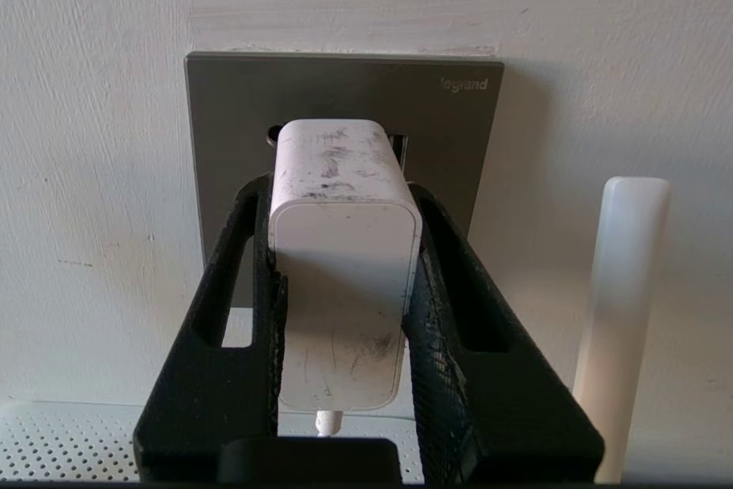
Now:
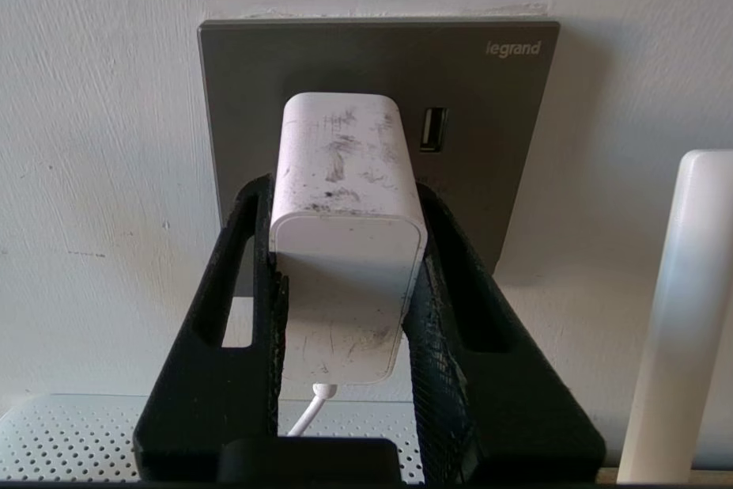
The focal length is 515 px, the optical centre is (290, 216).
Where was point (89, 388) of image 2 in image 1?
[71, 396]
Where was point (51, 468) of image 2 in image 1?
[29, 471]
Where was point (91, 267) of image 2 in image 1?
[79, 276]
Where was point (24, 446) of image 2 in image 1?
[4, 450]
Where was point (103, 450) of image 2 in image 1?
[81, 455]
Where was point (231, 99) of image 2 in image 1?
[213, 122]
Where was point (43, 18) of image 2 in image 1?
[47, 45]
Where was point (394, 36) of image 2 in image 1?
[359, 70]
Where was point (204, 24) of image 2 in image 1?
[190, 55]
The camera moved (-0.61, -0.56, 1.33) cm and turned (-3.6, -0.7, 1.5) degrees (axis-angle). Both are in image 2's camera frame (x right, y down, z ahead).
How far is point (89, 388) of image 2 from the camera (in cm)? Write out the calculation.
In image 1: (71, 396)
Lens distortion: small
Without the rotation = (71, 396) rotated by (3.6, 0.7, -1.5) degrees = (87, 365)
Disparity in y = 365 - 388 = -23 px
Pixels from centre = 365 - 216 = 149 px
Depth = (focal length * move down - pixels from centre * move ahead) / disparity = (515 * (-0.56) - 149 * 1.33) / (-23) = (-288.4 - 198.17) / (-23) = -486.57 / (-23) = 21.2 cm
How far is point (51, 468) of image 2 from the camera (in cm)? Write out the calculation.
In image 1: (29, 471)
Lens distortion: small
Without the rotation = (29, 471) rotated by (3.6, 0.7, -1.5) degrees = (50, 437)
Disparity in y = 437 - 468 = -31 px
Pixels from centre = 437 - 216 = 221 px
Depth = (focal length * move down - pixels from centre * move ahead) / disparity = (515 * (-0.56) - 221 * 1.33) / (-31) = (-288.4 - 293.93) / (-31) = -582.33 / (-31) = 18.8 cm
